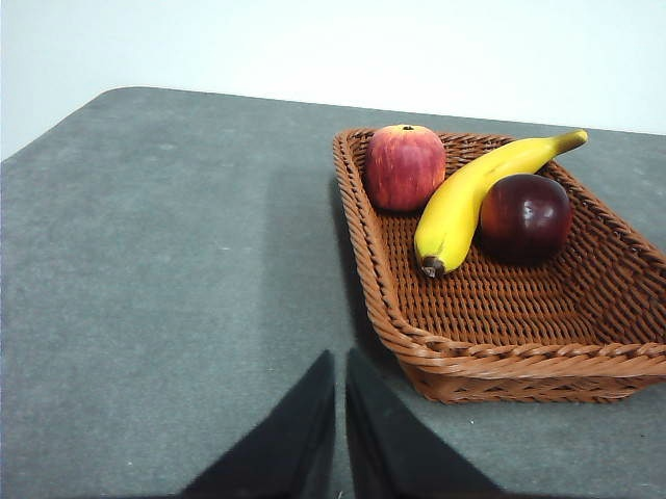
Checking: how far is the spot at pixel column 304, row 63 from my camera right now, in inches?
26.4 in
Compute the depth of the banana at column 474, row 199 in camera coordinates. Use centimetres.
36.4 cm
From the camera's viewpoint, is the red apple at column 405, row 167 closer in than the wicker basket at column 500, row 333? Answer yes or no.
no
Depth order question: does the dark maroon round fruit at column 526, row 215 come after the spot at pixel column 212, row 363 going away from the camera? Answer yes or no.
yes
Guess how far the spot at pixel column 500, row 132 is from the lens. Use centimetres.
67.3 cm
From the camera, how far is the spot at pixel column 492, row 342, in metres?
0.293 m
